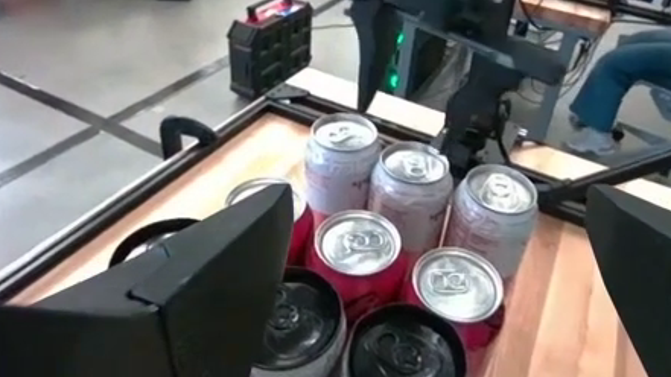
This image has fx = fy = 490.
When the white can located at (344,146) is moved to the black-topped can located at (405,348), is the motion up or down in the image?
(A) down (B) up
(A) down
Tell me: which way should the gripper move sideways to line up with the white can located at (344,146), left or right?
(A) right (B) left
(B) left
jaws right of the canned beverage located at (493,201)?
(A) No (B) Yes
(A) No
